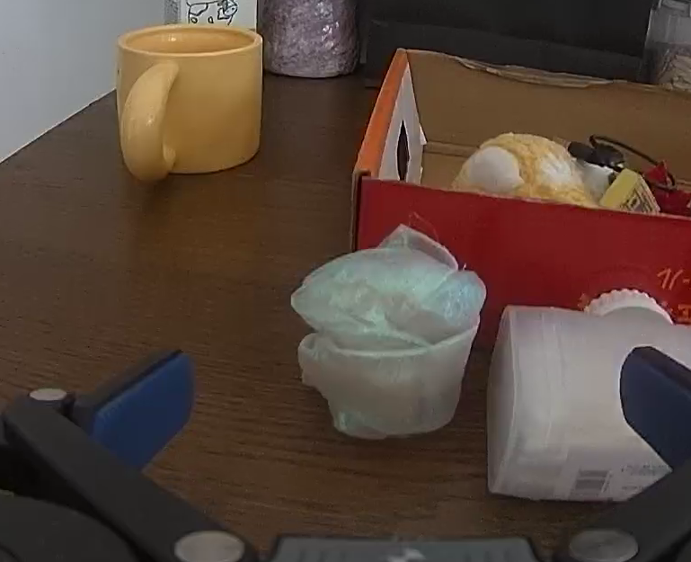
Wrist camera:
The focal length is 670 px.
The camera's distance to the spot at (576, 135) comes out to 0.435 metres.
The extra depth of the spot at (173, 236) over the spot at (524, 432) is 0.157 metres.
The spot at (528, 111) appears at a camera distance of 0.431 metres.
The photo places the spot at (207, 181) at a depth of 0.397 metres.
Comparing the spot at (220, 235) with the spot at (341, 34), the object at greater depth is the spot at (341, 34).
The spot at (524, 432) and the spot at (173, 236) sit about 0.218 metres from each other.
